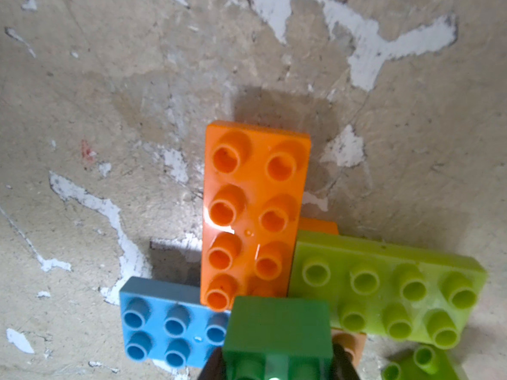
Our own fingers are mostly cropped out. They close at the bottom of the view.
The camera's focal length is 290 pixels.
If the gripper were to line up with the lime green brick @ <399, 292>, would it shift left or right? right
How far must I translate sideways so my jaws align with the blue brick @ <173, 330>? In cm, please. left by 3.9
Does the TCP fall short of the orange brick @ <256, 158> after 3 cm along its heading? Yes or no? No
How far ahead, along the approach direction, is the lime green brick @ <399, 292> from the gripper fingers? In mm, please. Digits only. 10
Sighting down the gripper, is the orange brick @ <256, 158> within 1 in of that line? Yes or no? No
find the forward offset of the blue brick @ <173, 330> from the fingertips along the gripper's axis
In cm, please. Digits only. 1.6
